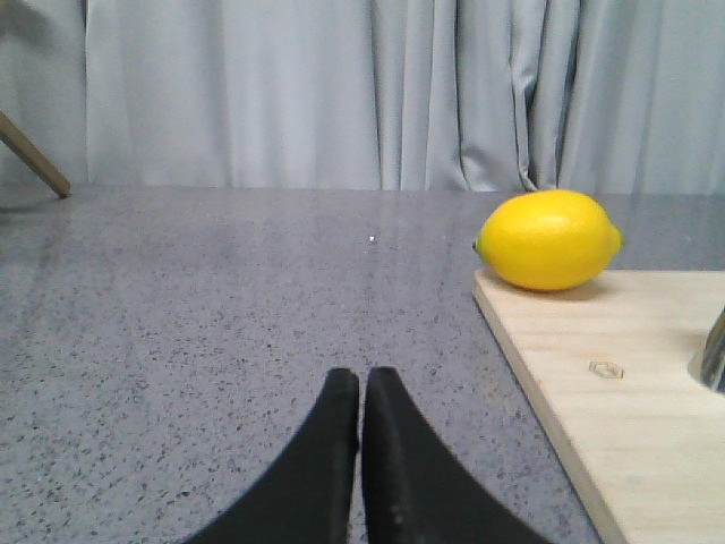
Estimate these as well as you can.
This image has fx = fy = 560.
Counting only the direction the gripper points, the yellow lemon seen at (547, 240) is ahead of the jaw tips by 23.2cm.
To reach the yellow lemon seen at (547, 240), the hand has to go right.
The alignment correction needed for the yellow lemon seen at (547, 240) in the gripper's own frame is 11.9cm to the right and 4.6cm down.
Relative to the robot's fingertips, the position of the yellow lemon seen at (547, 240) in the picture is higher.
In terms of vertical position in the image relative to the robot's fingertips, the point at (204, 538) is further down.
